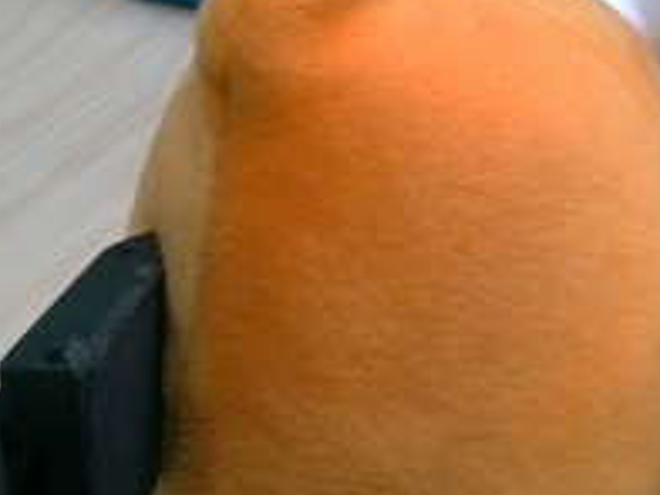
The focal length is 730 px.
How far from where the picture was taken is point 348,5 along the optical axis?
0.260 feet

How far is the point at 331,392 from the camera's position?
7.4 centimetres

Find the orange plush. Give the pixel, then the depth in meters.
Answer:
(425,294), 0.074 meters

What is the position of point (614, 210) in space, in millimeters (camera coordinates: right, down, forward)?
(30, -4, 76)

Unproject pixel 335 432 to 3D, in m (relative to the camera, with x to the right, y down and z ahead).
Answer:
(0.001, 0.018, 0.073)

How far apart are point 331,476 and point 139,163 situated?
0.193 meters

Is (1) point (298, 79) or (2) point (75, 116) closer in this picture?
(1) point (298, 79)

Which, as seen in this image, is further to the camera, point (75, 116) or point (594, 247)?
point (75, 116)

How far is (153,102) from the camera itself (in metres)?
0.272

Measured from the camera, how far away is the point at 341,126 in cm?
7.7

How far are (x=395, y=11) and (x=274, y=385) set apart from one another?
4.2cm

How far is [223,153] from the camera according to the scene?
8.1cm

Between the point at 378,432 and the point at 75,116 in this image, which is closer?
the point at 378,432

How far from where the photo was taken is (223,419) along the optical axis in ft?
0.254

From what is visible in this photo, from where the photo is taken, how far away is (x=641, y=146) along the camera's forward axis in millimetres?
80

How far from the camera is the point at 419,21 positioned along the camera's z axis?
0.079 metres

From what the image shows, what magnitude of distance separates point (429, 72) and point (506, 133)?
0.41 inches
